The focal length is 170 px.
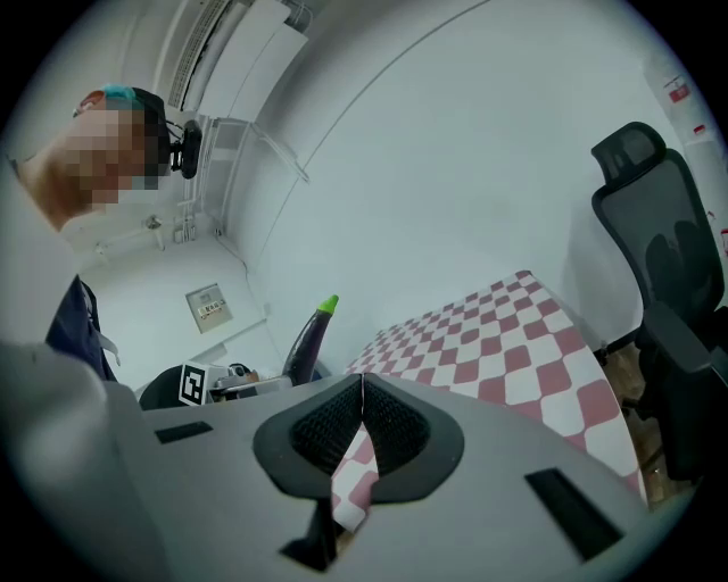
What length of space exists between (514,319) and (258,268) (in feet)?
8.012

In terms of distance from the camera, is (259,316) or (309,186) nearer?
(309,186)

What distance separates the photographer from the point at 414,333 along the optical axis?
0.869 metres

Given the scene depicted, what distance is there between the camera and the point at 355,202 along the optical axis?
102.8cm

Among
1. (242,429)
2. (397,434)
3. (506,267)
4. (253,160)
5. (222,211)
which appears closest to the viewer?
(242,429)

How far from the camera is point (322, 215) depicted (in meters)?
1.202

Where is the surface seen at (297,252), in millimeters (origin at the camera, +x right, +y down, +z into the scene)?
(-606, -332, 1492)

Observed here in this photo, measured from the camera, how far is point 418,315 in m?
1.070

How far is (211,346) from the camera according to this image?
1.620 metres

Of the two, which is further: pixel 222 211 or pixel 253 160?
pixel 222 211

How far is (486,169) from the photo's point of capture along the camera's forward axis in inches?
23.68

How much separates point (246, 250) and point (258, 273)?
39.4 cm

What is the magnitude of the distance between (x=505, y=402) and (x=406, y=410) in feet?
1.213

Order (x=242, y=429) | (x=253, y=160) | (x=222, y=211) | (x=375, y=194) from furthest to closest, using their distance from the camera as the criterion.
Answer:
(x=222, y=211) > (x=253, y=160) > (x=375, y=194) > (x=242, y=429)

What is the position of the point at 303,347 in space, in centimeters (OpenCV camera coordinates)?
(-8.2, 7.8, 21.9)

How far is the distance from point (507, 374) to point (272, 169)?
6.703 feet

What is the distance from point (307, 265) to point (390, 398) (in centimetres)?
151.2

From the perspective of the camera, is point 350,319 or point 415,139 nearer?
point 415,139

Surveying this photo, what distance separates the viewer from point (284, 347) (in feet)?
7.089

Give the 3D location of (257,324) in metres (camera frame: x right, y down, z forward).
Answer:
(-1.466, 0.488, 2.129)

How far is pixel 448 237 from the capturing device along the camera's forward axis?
81.8cm

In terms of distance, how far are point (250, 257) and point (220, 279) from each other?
0.559m

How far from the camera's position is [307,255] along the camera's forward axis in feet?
4.682
